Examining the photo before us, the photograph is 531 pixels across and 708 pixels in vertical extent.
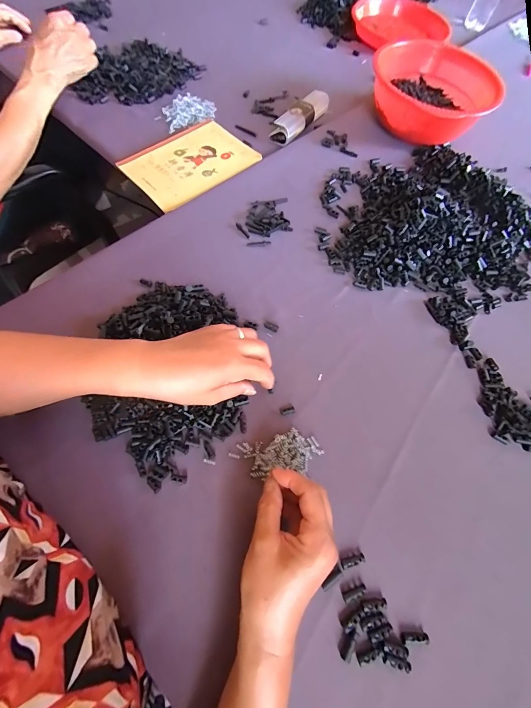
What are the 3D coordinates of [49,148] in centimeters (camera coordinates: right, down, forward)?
(-40.9, -39.0, 58.8)

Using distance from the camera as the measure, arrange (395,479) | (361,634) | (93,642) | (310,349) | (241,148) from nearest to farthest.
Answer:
(93,642), (361,634), (395,479), (310,349), (241,148)

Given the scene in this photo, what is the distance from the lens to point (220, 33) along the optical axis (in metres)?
1.00

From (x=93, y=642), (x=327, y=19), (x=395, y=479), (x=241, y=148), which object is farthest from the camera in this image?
(x=327, y=19)

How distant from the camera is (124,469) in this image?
1.090ft

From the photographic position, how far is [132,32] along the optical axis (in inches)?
32.52

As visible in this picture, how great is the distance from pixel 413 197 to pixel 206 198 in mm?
332

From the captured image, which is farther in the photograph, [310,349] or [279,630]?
[310,349]

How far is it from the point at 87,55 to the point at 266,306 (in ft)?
1.83

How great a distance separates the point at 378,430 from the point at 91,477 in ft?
1.06

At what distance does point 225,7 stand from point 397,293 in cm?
118.1

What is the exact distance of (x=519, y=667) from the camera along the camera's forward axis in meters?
0.29

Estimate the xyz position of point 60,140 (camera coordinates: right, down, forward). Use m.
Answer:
(-0.396, -0.411, 0.597)

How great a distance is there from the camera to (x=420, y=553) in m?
0.34

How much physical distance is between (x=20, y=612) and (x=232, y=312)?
12.87 inches

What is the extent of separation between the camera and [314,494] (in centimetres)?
26.9

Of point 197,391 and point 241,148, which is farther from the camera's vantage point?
point 241,148

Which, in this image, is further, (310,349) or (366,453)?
(310,349)

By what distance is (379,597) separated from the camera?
1.010ft

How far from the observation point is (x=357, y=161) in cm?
58.6

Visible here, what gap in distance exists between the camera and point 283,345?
1.346 ft

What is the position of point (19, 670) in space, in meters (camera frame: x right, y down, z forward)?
(-0.146, 0.187, 0.183)

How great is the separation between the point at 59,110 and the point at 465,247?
75.7 cm
